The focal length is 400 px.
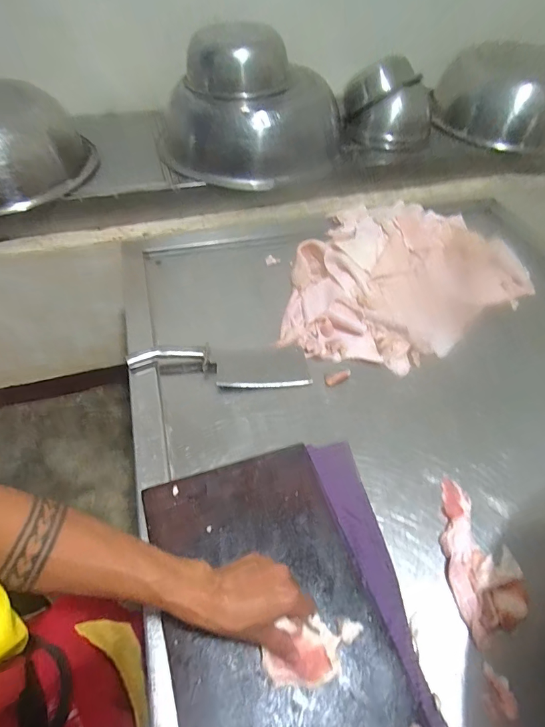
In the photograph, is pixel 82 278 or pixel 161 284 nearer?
pixel 161 284

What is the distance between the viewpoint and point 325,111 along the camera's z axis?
126.2 centimetres

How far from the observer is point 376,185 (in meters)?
1.434

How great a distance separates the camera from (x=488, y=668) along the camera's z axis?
46.7cm

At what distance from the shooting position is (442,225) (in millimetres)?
932

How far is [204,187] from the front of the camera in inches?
48.63

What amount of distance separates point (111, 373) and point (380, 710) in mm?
1493

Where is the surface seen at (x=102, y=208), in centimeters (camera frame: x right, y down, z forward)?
(-52.6, -47.8, 122.4)

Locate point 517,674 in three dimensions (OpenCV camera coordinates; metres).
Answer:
(0.296, 0.376, 0.477)

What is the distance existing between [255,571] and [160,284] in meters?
0.759

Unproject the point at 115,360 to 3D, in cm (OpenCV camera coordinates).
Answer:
(-63.4, -1.2, 160.2)

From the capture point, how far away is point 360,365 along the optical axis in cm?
77.9

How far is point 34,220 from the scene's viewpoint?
1226 millimetres

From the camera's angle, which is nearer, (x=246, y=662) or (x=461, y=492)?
(x=246, y=662)

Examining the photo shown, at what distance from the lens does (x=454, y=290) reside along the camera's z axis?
87.3 centimetres

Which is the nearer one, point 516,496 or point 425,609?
point 425,609

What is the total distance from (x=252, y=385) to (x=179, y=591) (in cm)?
40.1

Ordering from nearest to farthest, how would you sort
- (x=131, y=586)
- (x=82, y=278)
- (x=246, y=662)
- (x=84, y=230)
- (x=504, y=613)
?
1. (x=131, y=586)
2. (x=246, y=662)
3. (x=504, y=613)
4. (x=84, y=230)
5. (x=82, y=278)

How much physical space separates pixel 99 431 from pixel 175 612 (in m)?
1.469

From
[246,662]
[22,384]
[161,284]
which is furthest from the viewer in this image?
[22,384]

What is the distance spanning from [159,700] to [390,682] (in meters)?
0.261

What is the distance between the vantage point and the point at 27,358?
5.093 feet

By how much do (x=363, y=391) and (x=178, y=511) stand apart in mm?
391
